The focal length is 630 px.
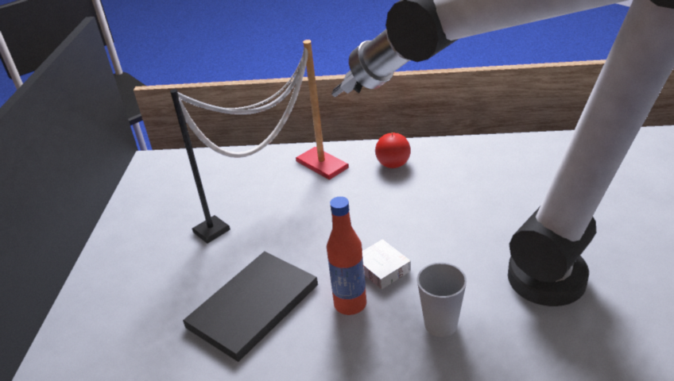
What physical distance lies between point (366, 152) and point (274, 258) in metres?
0.43

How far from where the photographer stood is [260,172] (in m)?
1.50

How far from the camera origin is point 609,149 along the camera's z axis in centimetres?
89.0

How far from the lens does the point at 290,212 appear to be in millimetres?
1369

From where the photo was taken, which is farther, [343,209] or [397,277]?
[397,277]

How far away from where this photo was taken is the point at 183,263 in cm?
126.8

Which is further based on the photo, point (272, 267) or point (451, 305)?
point (272, 267)

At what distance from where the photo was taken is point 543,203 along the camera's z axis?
1.04 m

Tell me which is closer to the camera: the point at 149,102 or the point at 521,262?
the point at 521,262

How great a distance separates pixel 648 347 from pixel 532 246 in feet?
0.78

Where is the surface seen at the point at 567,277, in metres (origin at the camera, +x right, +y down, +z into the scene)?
(0.401, 0.151, 1.100)

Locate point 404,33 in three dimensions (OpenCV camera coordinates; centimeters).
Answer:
(11.0, -25.7, 103.8)

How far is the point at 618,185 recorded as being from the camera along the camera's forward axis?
134.5cm

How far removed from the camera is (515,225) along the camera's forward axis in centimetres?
127.3

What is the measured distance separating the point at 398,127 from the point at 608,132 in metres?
0.86

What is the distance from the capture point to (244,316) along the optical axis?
111.0cm

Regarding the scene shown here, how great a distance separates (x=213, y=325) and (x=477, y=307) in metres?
0.46
